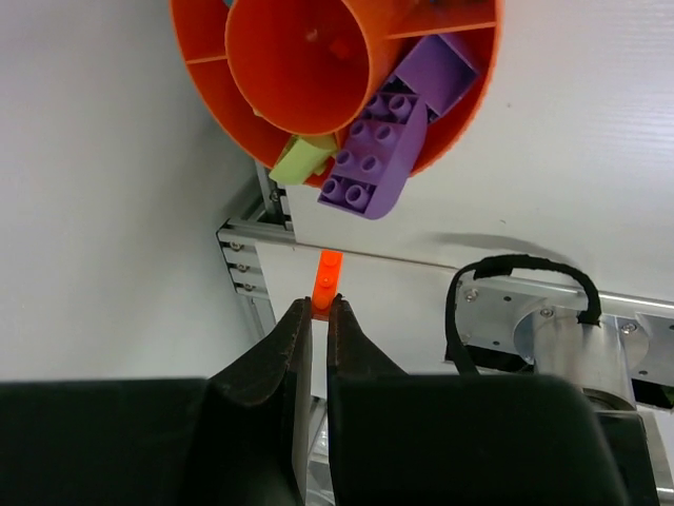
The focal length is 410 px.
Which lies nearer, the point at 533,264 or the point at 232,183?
the point at 533,264

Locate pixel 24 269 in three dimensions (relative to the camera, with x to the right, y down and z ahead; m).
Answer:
(-0.198, 0.010, 0.256)

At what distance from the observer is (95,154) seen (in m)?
0.288

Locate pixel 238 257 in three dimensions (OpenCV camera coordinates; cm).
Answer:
(-10.8, 0.4, 43.7)

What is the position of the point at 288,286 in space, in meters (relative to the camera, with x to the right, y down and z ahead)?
(-0.055, 0.034, 0.431)

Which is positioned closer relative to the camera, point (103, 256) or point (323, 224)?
point (103, 256)

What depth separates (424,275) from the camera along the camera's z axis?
14.22 inches

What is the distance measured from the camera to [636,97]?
0.229 meters

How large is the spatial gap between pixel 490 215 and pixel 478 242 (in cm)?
2.8

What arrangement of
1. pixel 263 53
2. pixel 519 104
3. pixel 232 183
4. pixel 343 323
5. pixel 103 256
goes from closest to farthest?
1. pixel 343 323
2. pixel 263 53
3. pixel 519 104
4. pixel 103 256
5. pixel 232 183

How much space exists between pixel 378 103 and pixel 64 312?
0.257m

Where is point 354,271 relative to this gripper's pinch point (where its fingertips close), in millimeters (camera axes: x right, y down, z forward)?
(19, -2, 238)

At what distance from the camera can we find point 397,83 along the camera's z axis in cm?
19.4

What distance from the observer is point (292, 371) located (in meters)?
0.080

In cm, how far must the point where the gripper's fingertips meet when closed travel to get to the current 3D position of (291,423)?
7.7

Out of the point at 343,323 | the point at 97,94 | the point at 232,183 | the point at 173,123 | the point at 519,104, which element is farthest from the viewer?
the point at 232,183

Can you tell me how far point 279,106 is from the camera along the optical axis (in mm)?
184

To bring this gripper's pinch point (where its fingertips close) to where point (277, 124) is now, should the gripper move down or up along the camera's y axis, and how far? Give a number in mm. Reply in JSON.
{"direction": "up", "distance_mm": 74}

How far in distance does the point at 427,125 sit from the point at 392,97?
2.2 cm

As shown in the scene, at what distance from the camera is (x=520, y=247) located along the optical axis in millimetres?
318

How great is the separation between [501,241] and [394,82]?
0.579 ft

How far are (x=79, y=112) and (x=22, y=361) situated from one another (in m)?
0.167

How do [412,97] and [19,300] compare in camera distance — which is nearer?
[412,97]

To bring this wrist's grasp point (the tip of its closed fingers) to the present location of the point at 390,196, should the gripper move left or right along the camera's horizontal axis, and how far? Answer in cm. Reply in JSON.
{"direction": "right", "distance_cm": 3.0}

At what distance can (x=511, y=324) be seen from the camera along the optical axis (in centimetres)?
34.9

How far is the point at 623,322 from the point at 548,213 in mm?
111

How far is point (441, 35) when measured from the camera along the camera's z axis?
0.170 meters
